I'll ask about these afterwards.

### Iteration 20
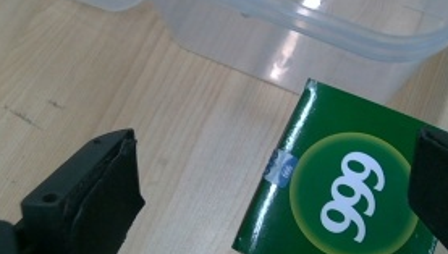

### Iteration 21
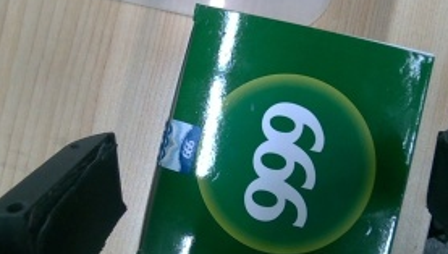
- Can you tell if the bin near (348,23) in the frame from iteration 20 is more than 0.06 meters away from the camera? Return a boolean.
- True
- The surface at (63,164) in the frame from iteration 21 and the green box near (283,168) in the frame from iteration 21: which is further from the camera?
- The green box near (283,168) in the frame from iteration 21
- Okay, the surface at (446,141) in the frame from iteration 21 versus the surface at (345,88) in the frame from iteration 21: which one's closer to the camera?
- The surface at (446,141) in the frame from iteration 21
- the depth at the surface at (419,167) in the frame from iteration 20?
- 0.089 meters
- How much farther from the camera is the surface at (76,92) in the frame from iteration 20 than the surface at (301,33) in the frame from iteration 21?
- 0.161 meters
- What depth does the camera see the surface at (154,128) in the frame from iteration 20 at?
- 0.250 meters
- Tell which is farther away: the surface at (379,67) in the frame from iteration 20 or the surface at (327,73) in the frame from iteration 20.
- The surface at (327,73) in the frame from iteration 20
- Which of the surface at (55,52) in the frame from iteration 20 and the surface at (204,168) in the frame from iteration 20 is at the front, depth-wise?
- The surface at (204,168) in the frame from iteration 20
